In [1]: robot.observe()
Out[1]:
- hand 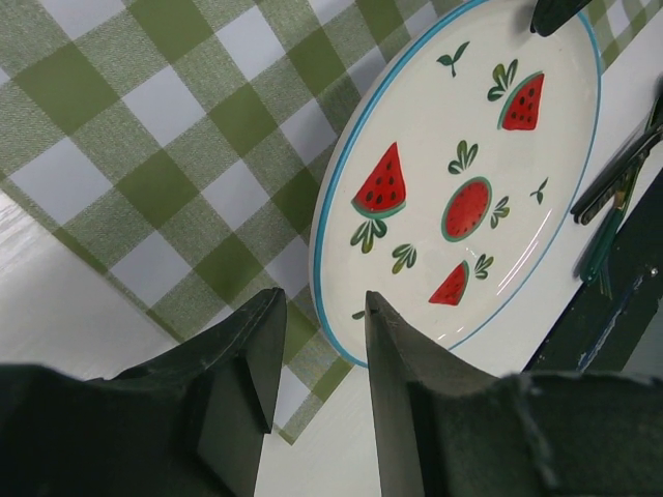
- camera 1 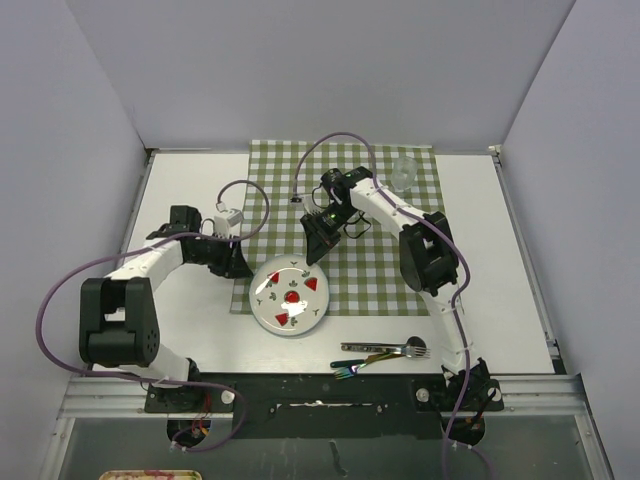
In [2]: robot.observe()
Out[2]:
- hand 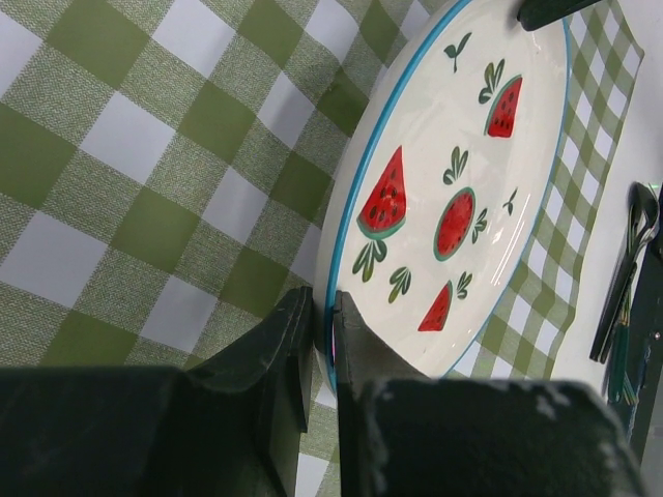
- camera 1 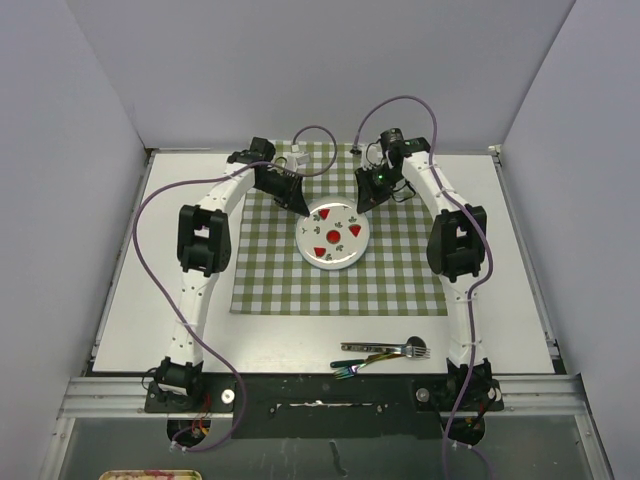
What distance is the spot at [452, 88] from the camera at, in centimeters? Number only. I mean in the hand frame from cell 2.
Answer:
15.9
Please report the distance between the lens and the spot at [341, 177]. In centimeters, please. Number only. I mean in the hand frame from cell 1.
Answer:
15.8
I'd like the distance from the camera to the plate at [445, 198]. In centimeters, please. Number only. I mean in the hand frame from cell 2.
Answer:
18.8
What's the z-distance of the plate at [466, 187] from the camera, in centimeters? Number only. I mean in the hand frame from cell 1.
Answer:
22.3
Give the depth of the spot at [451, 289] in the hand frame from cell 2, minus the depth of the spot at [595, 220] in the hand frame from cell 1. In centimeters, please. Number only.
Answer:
-12.5
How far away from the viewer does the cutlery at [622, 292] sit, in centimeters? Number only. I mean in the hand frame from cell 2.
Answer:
41.5
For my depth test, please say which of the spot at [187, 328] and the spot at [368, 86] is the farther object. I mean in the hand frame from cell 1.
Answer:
spot at [368, 86]
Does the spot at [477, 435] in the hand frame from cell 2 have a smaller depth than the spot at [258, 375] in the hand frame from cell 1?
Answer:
yes
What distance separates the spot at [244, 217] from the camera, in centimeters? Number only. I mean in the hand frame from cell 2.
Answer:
17.4
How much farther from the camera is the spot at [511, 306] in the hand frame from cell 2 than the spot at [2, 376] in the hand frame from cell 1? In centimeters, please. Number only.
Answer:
27.1
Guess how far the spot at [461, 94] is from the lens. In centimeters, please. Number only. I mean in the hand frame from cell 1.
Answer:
18.3
